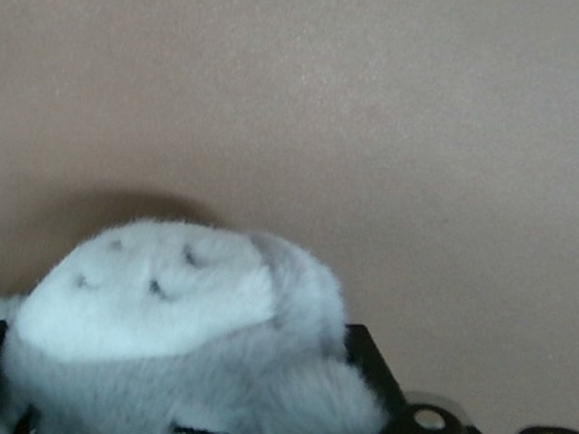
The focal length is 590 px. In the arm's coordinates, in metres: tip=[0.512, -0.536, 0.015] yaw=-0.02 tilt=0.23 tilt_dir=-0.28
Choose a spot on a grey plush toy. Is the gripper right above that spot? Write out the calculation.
Grey plush toy: at (176, 375)
Going straight down, the gripper lands at: (172, 359)
Offset right in the image ~ -0.005 m
Offset up in the image ~ 0.021 m (as if seen from straight overhead; perspective puts the point's pixel below the landing spot)
Image right, in the arm's axes = (cos(yaw), sin(yaw)) = (cos(-0.02), sin(-0.02)) = (1.000, -0.020)
Image up, in the arm's axes = (-sin(yaw), cos(yaw)) = (0.020, 1.000)
Move = offset right * image right + offset up * image up = -0.005 * (1.000, -0.020) + 0.021 * (0.020, 1.000) = (-0.005, 0.021) m
Target = tip + move = (0.512, -0.536) + (-0.005, 0.021) = (0.507, -0.515) m
Length of the move = sqrt((-0.005)**2 + 0.021**2) = 0.022 m
Lined up (within 0.02 m)? 0.022 >= 0.02, so no
